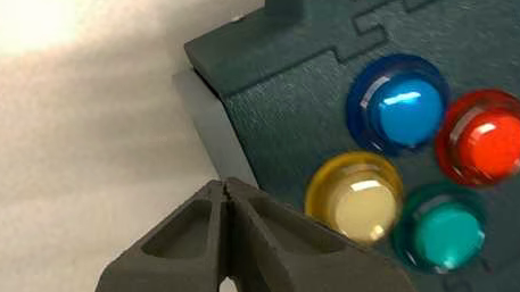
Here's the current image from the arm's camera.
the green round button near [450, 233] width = 2.2 cm
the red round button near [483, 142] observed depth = 15.3 cm
